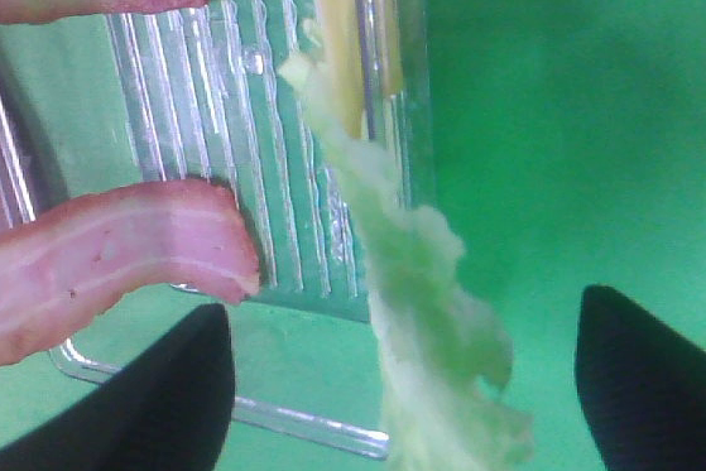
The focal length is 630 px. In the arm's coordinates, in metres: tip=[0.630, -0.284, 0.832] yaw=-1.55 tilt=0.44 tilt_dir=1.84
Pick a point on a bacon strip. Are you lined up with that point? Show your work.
Bacon strip: at (59, 268)
Where the gripper would land: (500, 170)
Offset right in the picture ≈ -0.133 m
Offset up in the picture ≈ -0.043 m
Picture right, in the arm's axes = (cos(yaw), sin(yaw)) = (cos(-1.55), sin(-1.55)) = (0.021, -1.000)
Picture up, in the arm's axes = (-sin(yaw), cos(yaw)) = (1.000, 0.021)
Move = offset right × picture right + offset up × picture up = -0.133 × (0.021, -1.000) + (-0.043) × (1.000, 0.021) = (-0.046, 0.132) m
New position = tip + move = (0.630, -0.284) + (-0.046, 0.132) = (0.584, -0.152) m
Distance to move = √((-0.046)² + 0.132²) = 0.140 m
Lined up (within 0.02 m)? 0.140 ≥ 0.02, so no
